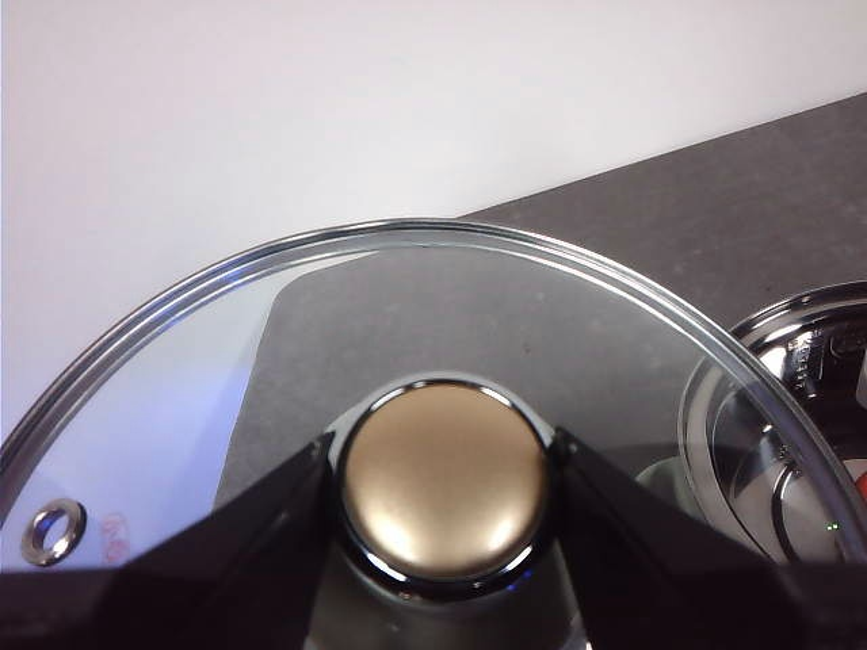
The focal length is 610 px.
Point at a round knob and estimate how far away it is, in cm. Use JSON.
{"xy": [443, 466], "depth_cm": 11.1}
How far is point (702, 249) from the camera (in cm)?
67.4
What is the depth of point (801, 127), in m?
0.776
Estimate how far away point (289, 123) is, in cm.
75.6
